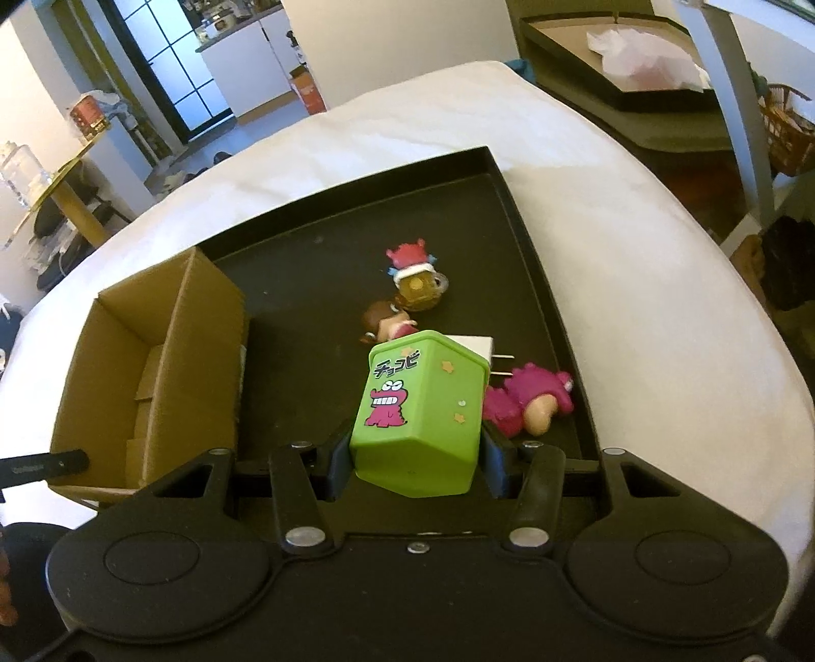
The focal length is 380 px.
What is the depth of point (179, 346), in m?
0.215
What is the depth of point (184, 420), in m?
0.201
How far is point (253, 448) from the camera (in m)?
0.261
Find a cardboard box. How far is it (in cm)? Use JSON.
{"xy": [148, 380], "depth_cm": 31.4}
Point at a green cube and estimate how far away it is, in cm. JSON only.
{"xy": [417, 428], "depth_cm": 10.9}
